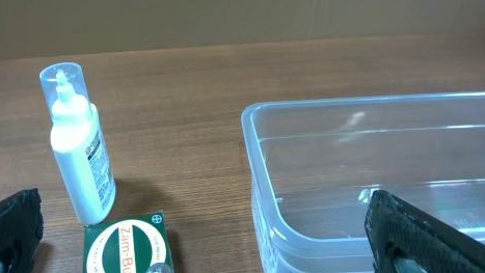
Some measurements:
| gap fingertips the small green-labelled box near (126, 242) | 17.9 cm. |
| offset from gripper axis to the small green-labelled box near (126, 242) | 5.9 cm to the left, 13.7 cm down. |
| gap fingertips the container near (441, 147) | 29.9 cm. |
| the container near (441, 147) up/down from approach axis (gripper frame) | 11.0 cm down. |
